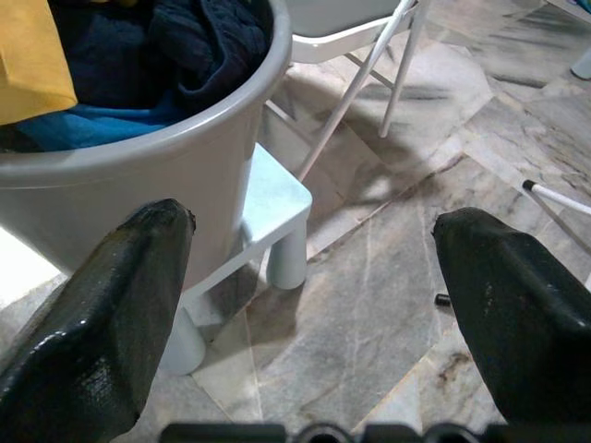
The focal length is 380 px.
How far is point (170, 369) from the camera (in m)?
0.688
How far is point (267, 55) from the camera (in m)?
0.279
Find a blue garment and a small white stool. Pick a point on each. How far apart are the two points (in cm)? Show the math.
Blue garment: pixel (80, 126), depth ≈ 21.1 cm
Small white stool: pixel (278, 202), depth ≈ 58.0 cm
Difference in the image plane ≈ 9.9 cm
Depth difference = 58.0 − 21.1 = 36.9 cm
Straight-line distance = √(difference in the image plane² + depth difference²) = √(9.9² + 36.9²) = 38.2 cm
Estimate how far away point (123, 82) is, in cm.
24.0
